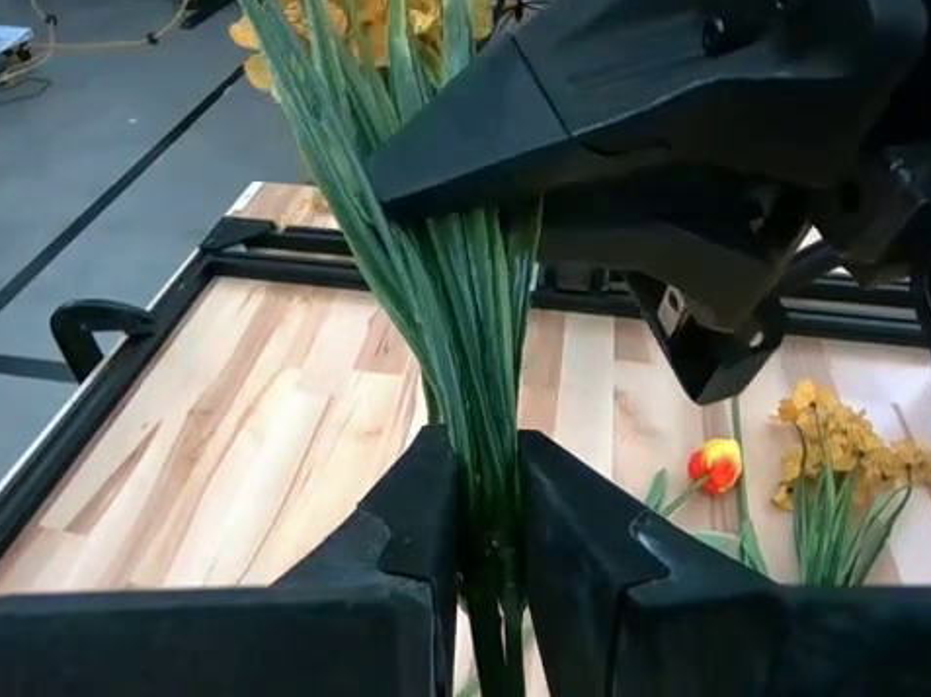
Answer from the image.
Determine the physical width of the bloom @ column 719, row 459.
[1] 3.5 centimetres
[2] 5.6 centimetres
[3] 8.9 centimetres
1
